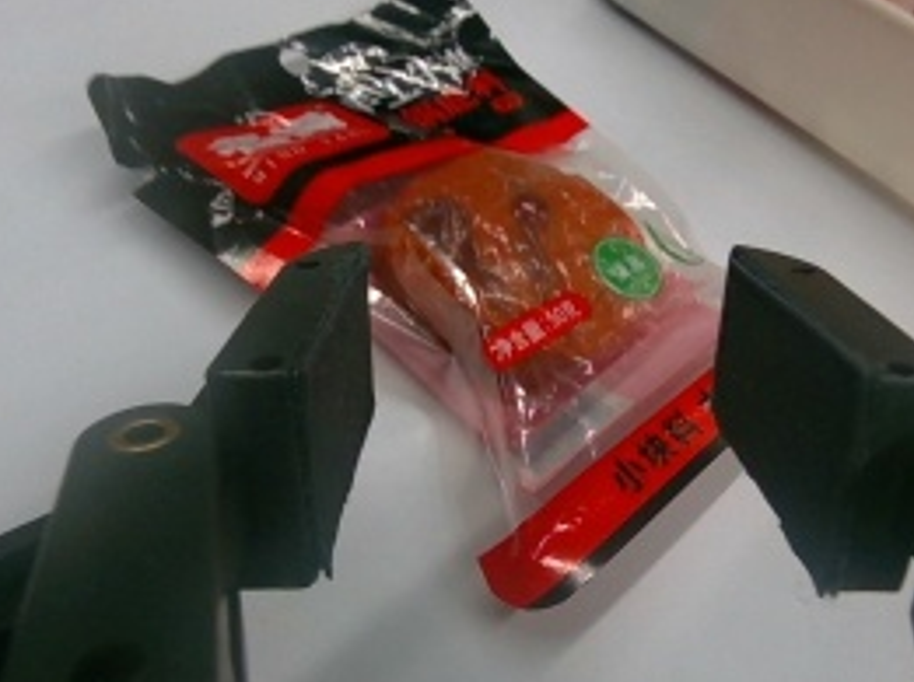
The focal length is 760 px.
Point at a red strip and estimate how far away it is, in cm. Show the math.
Location: (562, 543)
Opposite edges: (588, 466), (636, 523)
Size in pixels = sqrt((636 - 588)^2 + (523 - 466)^2) = 75 px
True size ≈ 1.3 cm
Depth = focal length * true size / size in pixels = 760 * 1.3 / 75 = 13.2 cm
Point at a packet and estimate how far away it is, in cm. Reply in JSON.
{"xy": [369, 134], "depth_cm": 18.1}
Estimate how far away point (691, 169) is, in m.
0.23
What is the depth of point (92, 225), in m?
0.17
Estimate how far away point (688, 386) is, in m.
0.17
